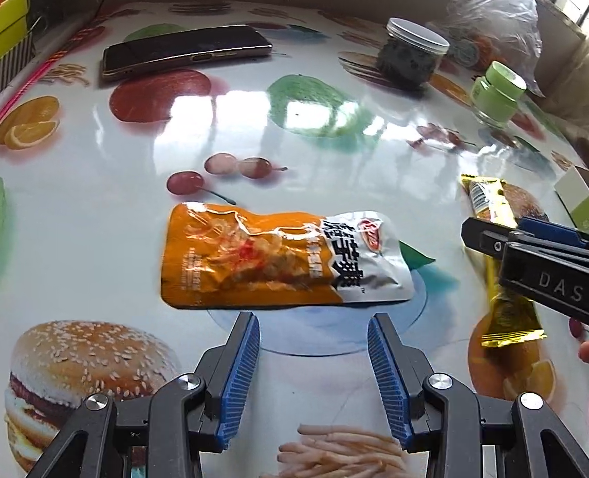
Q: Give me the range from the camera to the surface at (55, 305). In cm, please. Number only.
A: 11.4
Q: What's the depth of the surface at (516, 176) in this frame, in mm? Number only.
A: 244
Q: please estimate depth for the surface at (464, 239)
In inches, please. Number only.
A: 6.8
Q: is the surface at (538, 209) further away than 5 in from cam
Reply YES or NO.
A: YES
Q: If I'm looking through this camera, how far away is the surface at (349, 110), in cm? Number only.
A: 23.7
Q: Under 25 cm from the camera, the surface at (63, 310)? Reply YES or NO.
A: YES
